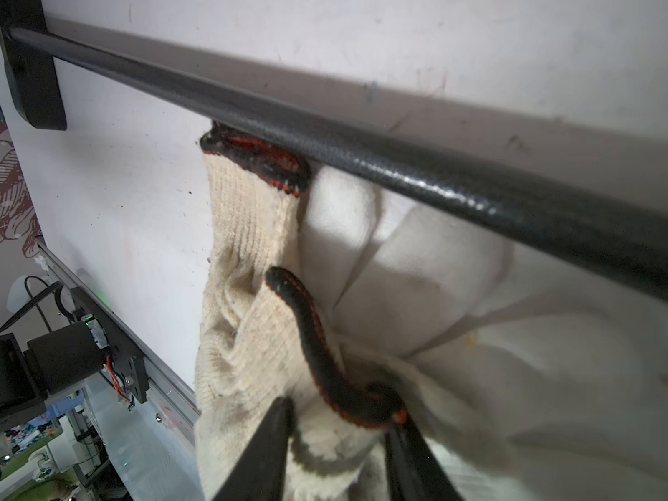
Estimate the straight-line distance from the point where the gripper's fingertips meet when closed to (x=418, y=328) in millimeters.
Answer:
38

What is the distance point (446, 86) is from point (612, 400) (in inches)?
3.18

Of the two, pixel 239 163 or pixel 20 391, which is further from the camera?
pixel 20 391

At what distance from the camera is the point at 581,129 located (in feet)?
0.19

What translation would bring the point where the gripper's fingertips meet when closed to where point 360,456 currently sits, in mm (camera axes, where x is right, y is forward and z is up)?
(7, -15, -5)

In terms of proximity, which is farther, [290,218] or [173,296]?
[173,296]

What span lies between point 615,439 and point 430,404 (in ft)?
0.14

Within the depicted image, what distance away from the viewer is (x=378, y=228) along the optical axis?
0.09 meters

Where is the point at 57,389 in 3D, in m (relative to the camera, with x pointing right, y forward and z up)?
(-0.302, 0.307, -0.141)

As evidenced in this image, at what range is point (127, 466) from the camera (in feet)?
1.89

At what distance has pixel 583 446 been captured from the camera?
0.07m

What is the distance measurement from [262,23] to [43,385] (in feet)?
1.34

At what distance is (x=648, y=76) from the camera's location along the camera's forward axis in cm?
5.2

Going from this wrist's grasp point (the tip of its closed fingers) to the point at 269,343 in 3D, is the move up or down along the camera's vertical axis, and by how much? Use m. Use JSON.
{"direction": "up", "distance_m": 0.020}

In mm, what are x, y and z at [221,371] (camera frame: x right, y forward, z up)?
(-49, 122, -49)

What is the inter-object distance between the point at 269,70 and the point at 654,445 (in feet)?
0.48

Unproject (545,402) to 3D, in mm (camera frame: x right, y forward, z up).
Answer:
(55, 73, -37)

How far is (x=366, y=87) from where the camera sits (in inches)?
3.23

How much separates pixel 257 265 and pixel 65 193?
345 mm

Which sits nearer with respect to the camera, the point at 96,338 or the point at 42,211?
the point at 96,338

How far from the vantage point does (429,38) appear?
0.07 meters

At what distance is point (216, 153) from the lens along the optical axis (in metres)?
0.12

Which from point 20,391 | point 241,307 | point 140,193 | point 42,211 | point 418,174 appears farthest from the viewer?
point 42,211

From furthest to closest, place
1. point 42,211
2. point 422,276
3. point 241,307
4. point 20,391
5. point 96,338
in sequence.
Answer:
1. point 42,211
2. point 96,338
3. point 20,391
4. point 241,307
5. point 422,276

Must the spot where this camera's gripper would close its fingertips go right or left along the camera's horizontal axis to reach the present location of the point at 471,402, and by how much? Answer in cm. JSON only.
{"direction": "right", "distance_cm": 3.9}

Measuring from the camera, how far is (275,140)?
0.08 meters

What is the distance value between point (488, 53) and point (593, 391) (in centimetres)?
7.9
